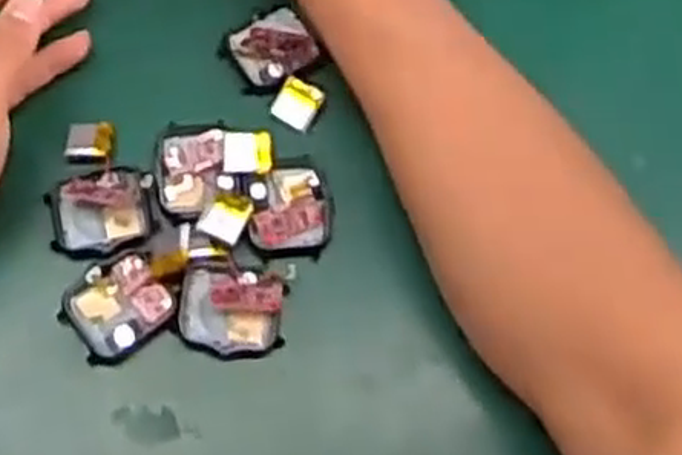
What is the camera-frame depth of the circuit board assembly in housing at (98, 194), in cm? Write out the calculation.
Opposite edges: (99, 121), (99, 257)
Actual size across the view ≈ 6.2 cm
Size in the image = 257 - 121 = 136 px
Focal length ≈ 1100 px
Depth = focal length * actual size / size in the image = 1100 * 6.2 / 136 = 50.1 cm
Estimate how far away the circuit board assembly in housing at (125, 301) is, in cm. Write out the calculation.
Opposite edges: (78, 335), (162, 274)
Actual size across the view ≈ 4.6 cm
Size in the image = sqrt((162 - 78)^2 + (335 - 274)^2) = 104 px
Depth = focal length * actual size / size in the image = 1100 * 4.6 / 104 = 48.7 cm
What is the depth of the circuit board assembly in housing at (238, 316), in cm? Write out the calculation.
Opposite edges: (178, 310), (283, 310)
Actual size across the view ≈ 4.6 cm
Size in the image = 283 - 178 = 105 px
Depth = focal length * actual size / size in the image = 1100 * 4.6 / 105 = 48.2 cm
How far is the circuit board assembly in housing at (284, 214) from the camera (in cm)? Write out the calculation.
Opposite edges: (289, 162), (289, 256)
Actual size across the view ≈ 4.2 cm
Size in the image = 256 - 162 = 94 px
Depth = focal length * actual size / size in the image = 1100 * 4.2 / 94 = 49.1 cm
